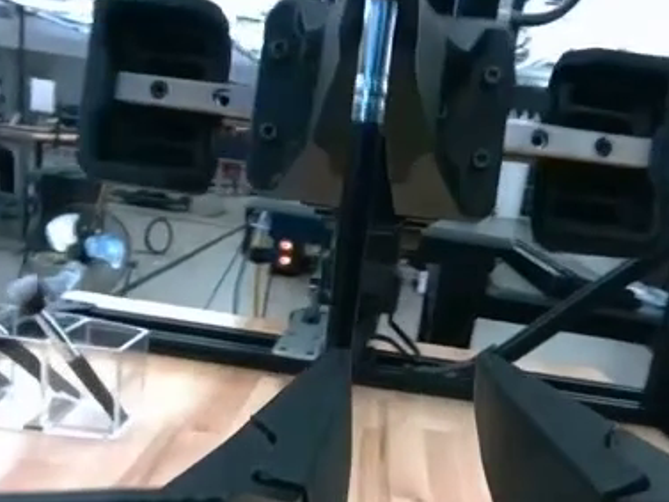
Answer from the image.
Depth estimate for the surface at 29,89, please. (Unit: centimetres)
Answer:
428.0 centimetres
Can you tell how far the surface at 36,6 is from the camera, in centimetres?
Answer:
430.5 centimetres
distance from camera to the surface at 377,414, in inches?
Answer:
22.5 inches
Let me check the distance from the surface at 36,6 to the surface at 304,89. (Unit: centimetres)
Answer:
495.6 centimetres
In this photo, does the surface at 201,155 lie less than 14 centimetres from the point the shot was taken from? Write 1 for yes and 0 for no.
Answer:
0
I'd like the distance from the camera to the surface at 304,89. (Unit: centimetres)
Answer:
16.4 centimetres
